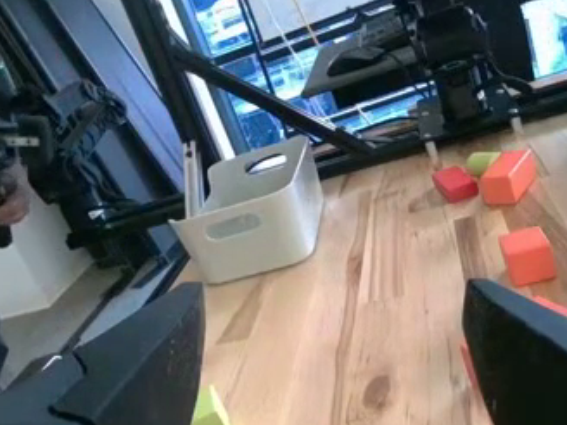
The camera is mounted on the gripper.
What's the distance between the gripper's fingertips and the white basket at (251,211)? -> Roughly 438 millimetres
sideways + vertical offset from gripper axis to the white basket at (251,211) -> Left by 47 millimetres; down by 140 millimetres
